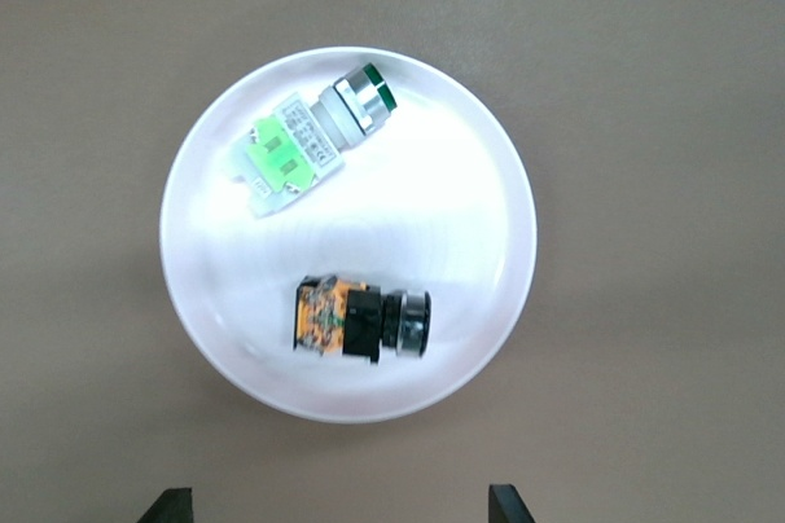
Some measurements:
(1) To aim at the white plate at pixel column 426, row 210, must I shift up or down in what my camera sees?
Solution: The answer is up.
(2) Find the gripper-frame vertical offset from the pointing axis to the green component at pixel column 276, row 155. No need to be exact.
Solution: Roughly 12 centimetres up.
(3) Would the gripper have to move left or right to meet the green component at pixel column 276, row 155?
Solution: Left, as far as I can tell.
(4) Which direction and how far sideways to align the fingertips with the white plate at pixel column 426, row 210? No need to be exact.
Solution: 4 centimetres to the right.
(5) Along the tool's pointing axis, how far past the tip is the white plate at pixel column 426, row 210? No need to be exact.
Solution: Looks like 11 centimetres.
